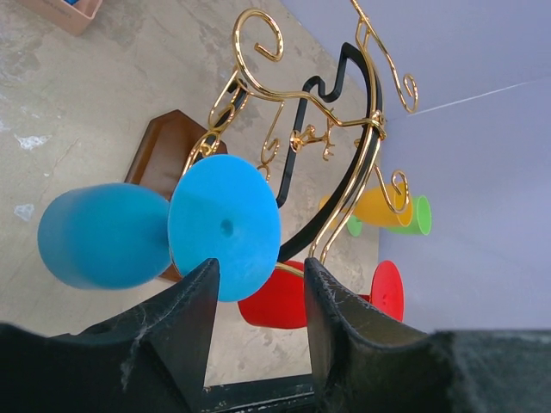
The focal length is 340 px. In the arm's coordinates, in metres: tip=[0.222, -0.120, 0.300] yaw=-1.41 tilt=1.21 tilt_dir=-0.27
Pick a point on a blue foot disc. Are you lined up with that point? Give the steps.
Blue foot disc: at (224, 228)
Going straight down, the gripper lands at: (142, 266)
Error right in the picture ≈ 0.000 m
Error up in the picture ≈ 0.018 m
Picture right, in the arm's axes = (cos(yaw), sin(yaw)) = (cos(-1.41), sin(-1.41)) = (0.160, -0.987)
Picture up, in the arm's axes = (-sin(yaw), cos(yaw)) = (0.987, 0.160)
Move = error right · picture right + error up · picture up = 0.000 · (0.160, -0.987) + 0.018 · (0.987, 0.160) = (0.018, 0.003) m
Target = tip + move = (0.222, -0.120) + (0.018, 0.003) = (0.240, -0.117) m
Distance to move = √(0.018² + 0.003²) = 0.018 m
Lined up (within 0.02 m)? 0.018 < 0.02, so yes
